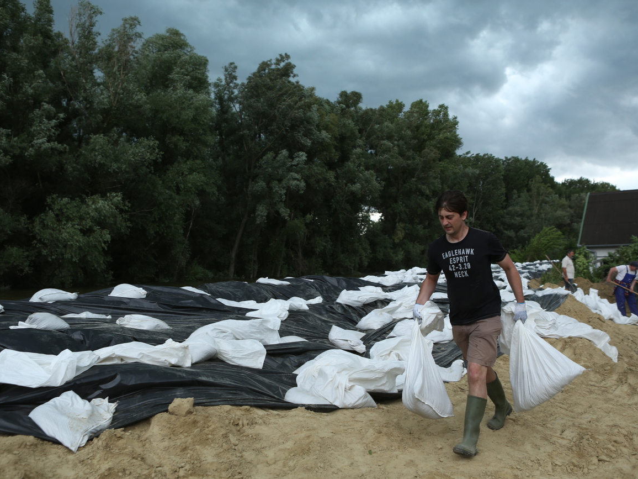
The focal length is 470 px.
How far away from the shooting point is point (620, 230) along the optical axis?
22549 mm

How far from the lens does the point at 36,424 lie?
2.62 meters

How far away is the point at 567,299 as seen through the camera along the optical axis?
876cm

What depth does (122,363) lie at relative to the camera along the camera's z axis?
11.2 feet

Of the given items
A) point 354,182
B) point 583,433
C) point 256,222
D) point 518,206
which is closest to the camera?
point 583,433

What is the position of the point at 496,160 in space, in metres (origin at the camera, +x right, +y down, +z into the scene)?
(17.23, -7.65, 46.29)

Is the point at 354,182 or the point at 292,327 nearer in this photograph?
the point at 292,327

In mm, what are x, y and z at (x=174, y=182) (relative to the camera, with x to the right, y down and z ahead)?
(-5748, -2257, 18735)

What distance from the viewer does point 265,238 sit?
24.8 meters

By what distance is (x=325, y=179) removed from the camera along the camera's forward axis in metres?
24.8

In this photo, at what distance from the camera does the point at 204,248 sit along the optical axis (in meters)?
22.5

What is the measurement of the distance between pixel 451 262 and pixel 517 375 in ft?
2.65

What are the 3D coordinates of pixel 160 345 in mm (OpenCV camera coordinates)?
(-1258, 839, 3742)

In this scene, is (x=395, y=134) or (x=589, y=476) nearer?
(x=589, y=476)

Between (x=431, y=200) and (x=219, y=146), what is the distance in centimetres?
1567

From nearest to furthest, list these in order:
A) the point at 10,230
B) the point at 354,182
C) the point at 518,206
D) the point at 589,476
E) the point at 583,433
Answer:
the point at 589,476 < the point at 583,433 < the point at 10,230 < the point at 354,182 < the point at 518,206

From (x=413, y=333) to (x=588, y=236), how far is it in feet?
78.0

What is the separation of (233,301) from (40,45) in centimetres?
1217

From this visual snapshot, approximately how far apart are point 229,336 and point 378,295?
3954mm

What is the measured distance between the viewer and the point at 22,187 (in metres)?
14.5

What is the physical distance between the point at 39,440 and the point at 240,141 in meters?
21.8

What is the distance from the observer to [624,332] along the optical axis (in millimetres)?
7391

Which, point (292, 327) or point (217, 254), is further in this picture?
point (217, 254)
